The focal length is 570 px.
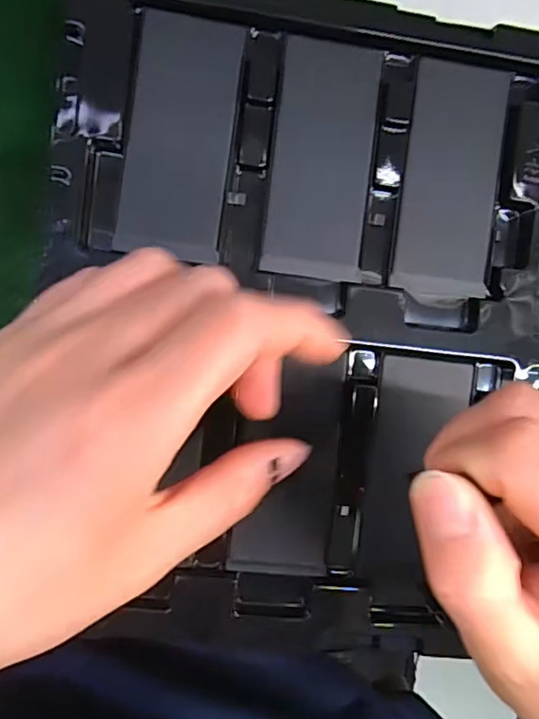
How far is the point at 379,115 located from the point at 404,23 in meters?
0.040

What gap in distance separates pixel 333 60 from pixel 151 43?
3.00 inches

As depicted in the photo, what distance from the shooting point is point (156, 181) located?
235 mm

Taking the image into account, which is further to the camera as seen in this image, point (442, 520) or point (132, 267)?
point (132, 267)

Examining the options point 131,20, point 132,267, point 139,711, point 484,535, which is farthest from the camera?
point 139,711

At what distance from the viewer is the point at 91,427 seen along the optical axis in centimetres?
12.9

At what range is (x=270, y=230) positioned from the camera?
0.242 metres

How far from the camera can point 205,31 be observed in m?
0.236

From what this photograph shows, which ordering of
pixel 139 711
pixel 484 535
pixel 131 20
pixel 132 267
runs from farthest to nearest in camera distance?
pixel 139 711 → pixel 131 20 → pixel 132 267 → pixel 484 535

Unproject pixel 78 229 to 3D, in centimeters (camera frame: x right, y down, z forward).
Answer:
(-7.7, -5.3, 23.1)

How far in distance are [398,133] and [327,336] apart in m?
0.127

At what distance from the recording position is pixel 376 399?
0.816 ft

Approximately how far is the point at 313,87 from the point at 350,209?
53 mm

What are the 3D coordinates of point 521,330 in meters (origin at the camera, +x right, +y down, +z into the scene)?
(0.111, -0.013, 0.250)

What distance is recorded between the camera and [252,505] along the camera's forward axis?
0.172 m

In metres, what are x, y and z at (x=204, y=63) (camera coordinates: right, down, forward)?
(-0.027, -0.123, 0.237)

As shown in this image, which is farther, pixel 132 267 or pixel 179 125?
pixel 179 125

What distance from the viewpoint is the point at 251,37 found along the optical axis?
238 millimetres

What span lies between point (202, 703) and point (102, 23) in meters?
0.299

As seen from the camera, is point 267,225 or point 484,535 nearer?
point 484,535

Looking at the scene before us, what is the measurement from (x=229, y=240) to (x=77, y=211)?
6.2 cm

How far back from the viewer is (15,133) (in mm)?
280

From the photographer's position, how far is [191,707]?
26.1cm
